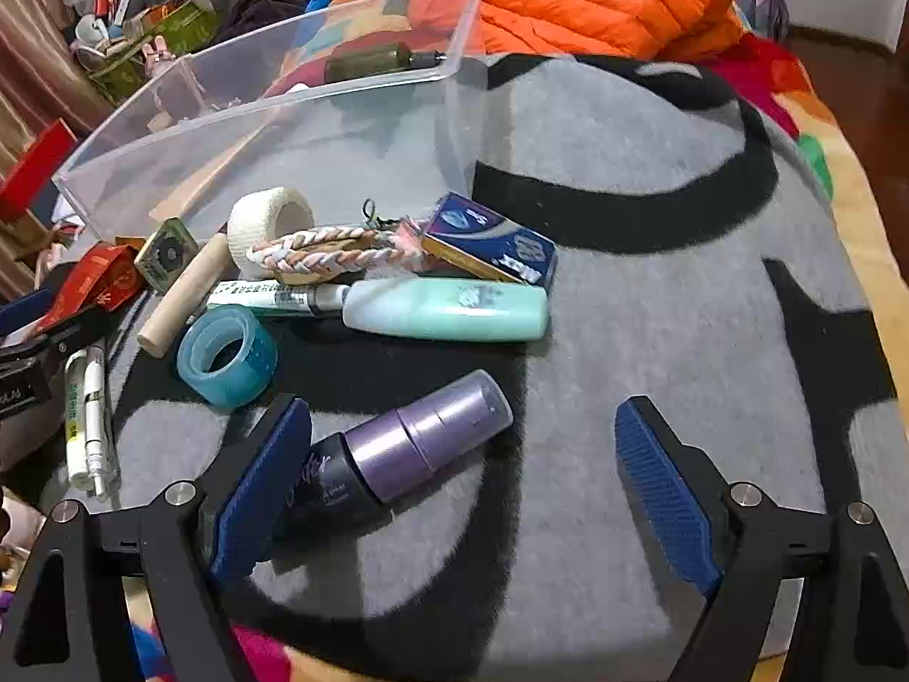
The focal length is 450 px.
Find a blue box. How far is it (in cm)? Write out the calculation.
Pixel: (491, 241)
Edges: (431, 220), (552, 273)
Size in pixels = √((552 - 431)² + (273 - 220)²) = 132 px
Real size ≈ 4.9 cm
Depth = focal length × real size / size in pixels = 450 × 4.9 / 132 = 16.7 cm
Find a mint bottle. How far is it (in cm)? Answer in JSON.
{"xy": [448, 313], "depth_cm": 14.8}
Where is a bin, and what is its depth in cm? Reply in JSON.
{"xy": [252, 111], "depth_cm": 15.6}
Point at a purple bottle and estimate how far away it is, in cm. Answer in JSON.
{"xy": [412, 444], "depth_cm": 11.5}
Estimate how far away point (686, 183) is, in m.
0.187
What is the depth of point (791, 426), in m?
0.111
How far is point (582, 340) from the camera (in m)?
0.149
